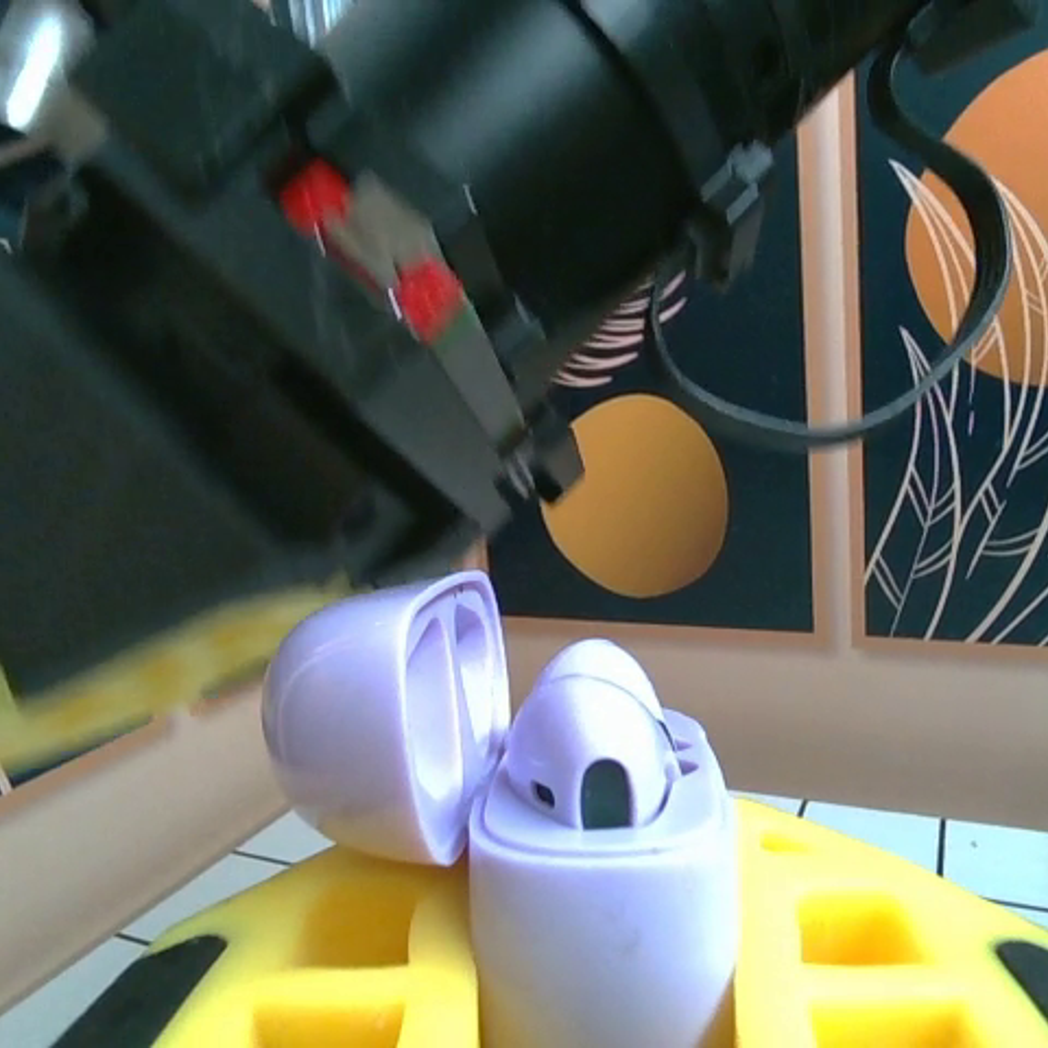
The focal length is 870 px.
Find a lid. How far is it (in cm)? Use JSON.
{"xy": [387, 693], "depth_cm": 6.5}
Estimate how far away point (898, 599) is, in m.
0.687
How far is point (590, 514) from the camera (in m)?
0.781
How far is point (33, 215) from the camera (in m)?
0.110
